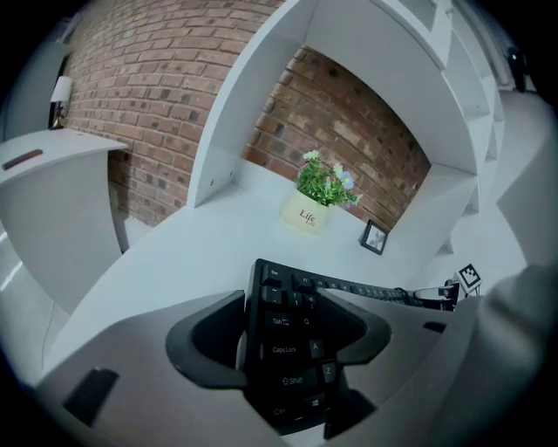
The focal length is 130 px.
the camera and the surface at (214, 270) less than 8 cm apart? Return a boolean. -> False
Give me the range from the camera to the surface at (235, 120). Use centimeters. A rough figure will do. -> Around 18 cm
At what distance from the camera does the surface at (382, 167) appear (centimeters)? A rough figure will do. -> Around 45 cm
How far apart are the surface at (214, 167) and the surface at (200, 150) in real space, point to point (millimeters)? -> Around 51 mm
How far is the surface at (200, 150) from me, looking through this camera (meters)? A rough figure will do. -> Around 0.14 m
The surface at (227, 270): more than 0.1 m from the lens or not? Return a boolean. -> True
